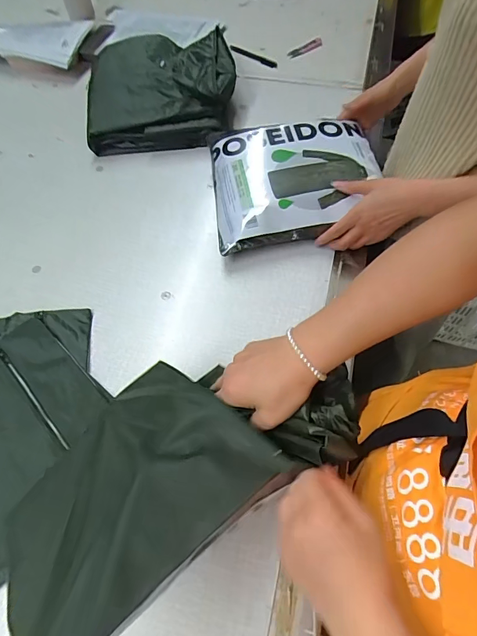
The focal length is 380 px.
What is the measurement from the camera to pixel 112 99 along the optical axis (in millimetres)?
715

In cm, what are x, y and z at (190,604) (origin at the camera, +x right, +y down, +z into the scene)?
(-5.0, 29.4, 39.5)

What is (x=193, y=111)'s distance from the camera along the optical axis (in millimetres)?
725

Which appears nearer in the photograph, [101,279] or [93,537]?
[93,537]

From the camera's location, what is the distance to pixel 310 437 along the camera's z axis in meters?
0.334

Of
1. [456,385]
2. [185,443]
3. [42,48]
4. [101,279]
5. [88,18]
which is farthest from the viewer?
[88,18]

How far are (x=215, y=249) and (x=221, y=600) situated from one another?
45.6 cm

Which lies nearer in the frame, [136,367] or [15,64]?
[136,367]

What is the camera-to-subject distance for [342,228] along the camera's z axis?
0.565m

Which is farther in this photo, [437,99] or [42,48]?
[42,48]

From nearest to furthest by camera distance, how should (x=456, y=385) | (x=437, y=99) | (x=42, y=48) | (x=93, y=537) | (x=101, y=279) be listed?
(x=93, y=537), (x=456, y=385), (x=437, y=99), (x=101, y=279), (x=42, y=48)

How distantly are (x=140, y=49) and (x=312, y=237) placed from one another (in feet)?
1.905

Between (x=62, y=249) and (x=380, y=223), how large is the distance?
0.503 meters

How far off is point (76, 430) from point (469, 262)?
450mm

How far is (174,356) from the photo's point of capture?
0.534 metres

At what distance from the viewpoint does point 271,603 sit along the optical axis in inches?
15.45

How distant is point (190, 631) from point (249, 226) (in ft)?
1.625

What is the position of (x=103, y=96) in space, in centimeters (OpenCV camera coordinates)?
(-25.3, -41.3, 71.8)

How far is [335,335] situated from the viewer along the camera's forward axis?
0.337 metres

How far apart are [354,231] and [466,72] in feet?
0.720

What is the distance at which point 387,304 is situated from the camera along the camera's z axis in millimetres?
318

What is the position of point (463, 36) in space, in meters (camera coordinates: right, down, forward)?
(0.249, -0.311, 0.425)

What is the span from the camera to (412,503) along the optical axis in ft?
1.043
